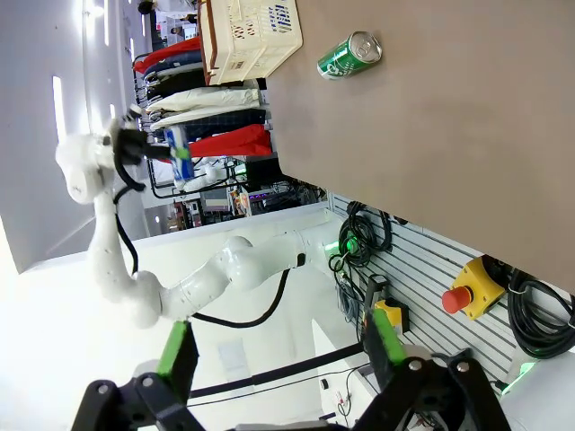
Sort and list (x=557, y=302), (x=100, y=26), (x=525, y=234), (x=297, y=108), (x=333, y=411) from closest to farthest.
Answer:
(x=525, y=234) → (x=557, y=302) → (x=297, y=108) → (x=333, y=411) → (x=100, y=26)

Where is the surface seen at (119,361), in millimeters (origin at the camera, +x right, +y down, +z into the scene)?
(-1157, 950, 1870)

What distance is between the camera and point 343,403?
40.46 inches

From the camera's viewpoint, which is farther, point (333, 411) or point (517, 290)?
point (333, 411)

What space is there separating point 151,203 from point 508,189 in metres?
6.453

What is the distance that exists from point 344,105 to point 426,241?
323mm

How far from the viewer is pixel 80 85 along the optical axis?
349.4 cm

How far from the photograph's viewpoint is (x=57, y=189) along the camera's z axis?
2621mm

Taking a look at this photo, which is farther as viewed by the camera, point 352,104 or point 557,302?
point 352,104

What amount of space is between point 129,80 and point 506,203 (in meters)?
7.486

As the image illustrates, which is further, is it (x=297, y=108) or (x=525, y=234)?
(x=297, y=108)

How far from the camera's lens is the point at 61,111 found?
2863mm

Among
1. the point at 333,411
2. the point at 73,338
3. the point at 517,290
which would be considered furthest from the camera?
the point at 73,338

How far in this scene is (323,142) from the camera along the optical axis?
27.66 inches

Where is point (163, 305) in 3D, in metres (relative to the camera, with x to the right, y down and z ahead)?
(-0.351, 0.235, 0.852)

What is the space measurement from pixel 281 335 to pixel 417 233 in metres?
1.630

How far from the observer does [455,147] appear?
1.082 feet

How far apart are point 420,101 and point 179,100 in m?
1.740

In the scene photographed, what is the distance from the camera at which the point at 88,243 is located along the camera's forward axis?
3.135m

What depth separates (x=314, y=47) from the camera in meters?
0.616

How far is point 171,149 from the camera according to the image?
689mm

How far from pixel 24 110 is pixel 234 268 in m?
2.742

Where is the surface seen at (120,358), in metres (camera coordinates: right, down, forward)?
(-1.139, 0.927, 1.871)
